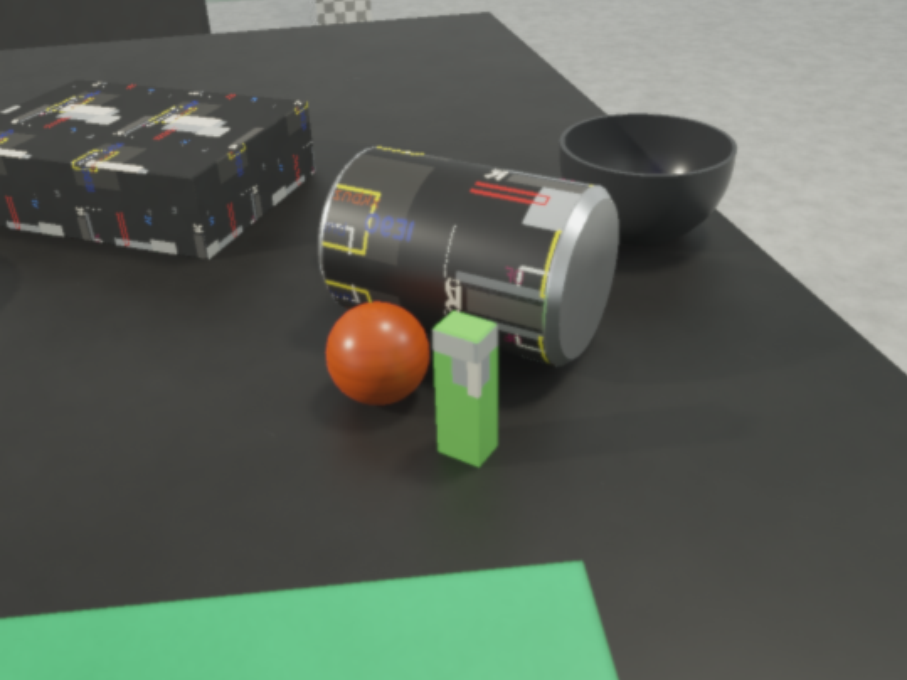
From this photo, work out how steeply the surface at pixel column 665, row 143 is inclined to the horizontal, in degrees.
81 degrees
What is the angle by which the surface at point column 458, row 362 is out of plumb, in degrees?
0 degrees
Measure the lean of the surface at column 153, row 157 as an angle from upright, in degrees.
90 degrees
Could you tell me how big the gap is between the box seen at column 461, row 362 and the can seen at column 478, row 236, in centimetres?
3.2 centimeters
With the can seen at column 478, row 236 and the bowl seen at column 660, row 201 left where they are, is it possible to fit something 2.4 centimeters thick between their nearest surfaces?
yes
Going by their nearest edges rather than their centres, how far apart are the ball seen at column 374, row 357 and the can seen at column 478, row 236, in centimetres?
0.7 centimeters
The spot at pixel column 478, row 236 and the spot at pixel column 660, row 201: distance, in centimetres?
12.4 centimeters
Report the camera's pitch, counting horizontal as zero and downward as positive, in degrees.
33 degrees
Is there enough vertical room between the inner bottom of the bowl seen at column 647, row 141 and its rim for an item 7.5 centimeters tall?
no
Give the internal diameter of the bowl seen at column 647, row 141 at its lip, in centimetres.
8.4 centimeters
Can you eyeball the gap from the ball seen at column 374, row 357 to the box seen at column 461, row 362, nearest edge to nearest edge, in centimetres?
1.9 centimeters
